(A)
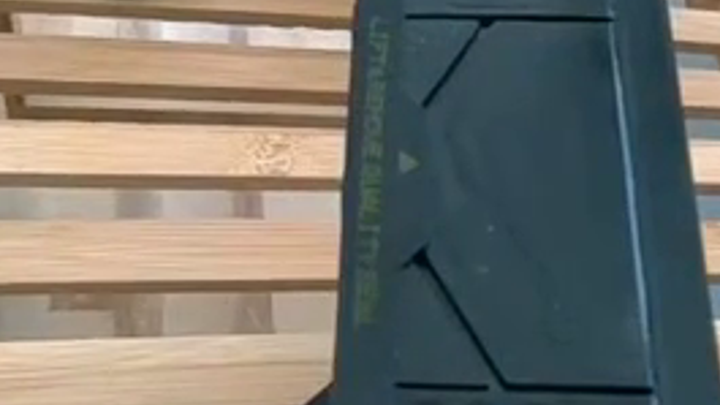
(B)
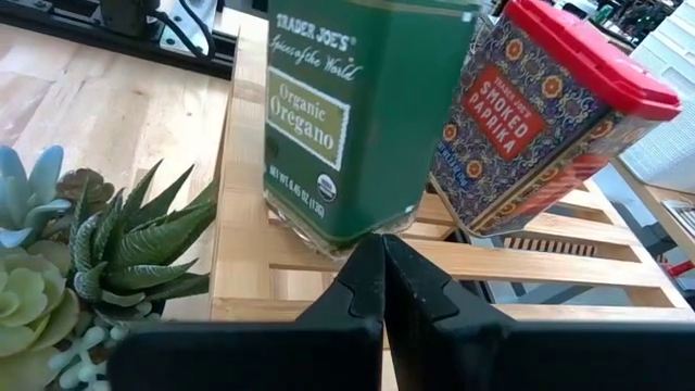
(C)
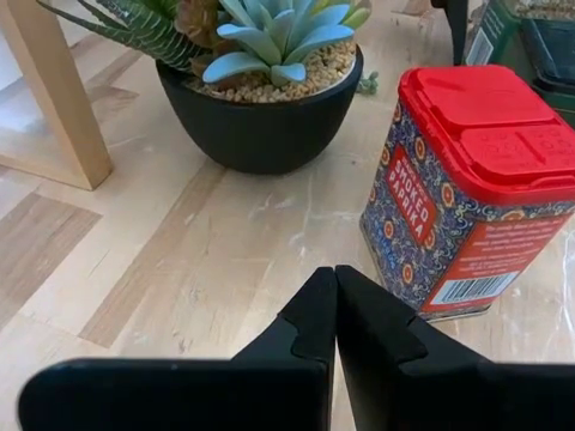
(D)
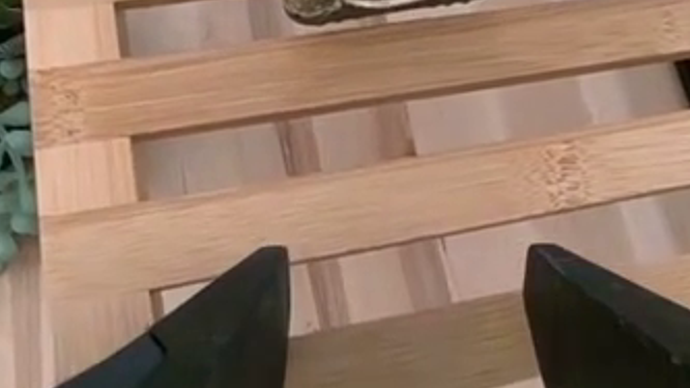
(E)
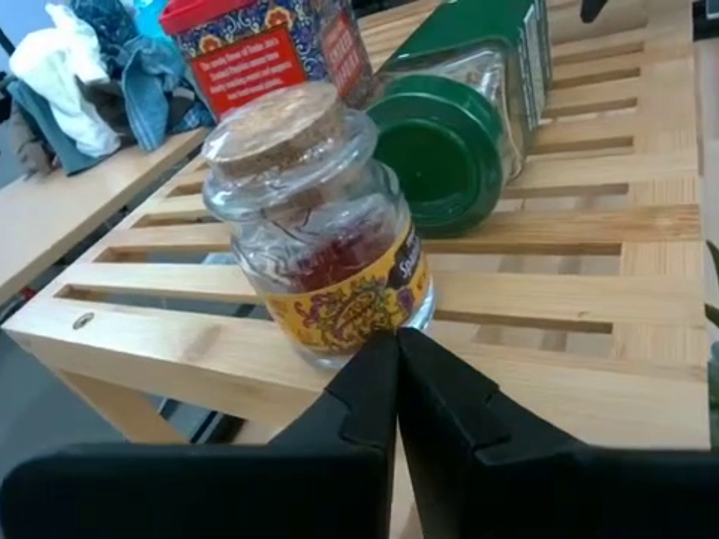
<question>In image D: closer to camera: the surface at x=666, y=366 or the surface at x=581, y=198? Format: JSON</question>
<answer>{"result": "surface at x=666, y=366"}</answer>
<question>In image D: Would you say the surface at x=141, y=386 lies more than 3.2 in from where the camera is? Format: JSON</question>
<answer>{"result": false}</answer>
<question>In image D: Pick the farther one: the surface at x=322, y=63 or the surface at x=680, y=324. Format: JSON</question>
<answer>{"result": "surface at x=322, y=63"}</answer>
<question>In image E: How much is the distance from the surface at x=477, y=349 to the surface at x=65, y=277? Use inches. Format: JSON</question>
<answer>{"result_in": 8.7}</answer>
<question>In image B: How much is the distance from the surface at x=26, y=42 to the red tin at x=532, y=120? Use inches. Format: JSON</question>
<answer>{"result_in": 17.5}</answer>
